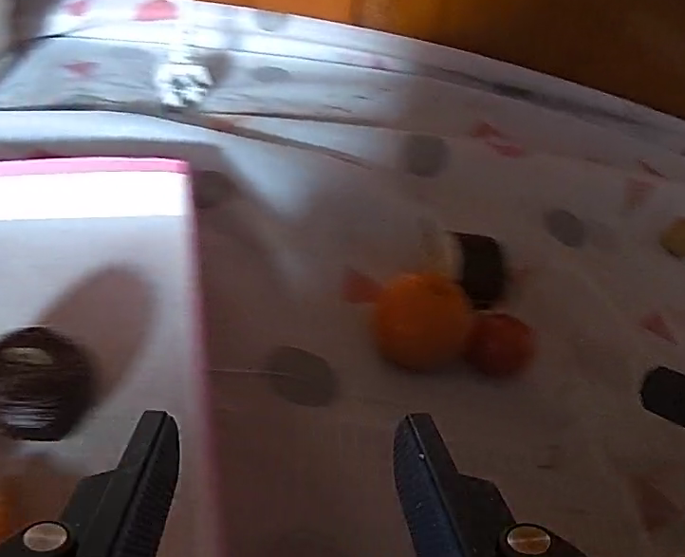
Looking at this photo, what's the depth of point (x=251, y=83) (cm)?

Around 39.5cm.

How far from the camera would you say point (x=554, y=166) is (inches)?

14.2in, roughly.

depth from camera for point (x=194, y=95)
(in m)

It's 0.358m away.

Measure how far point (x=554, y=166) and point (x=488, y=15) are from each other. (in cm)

Around 17.6cm.

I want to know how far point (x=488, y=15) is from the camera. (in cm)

45.4cm, roughly.

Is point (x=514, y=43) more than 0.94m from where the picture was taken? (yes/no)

No.

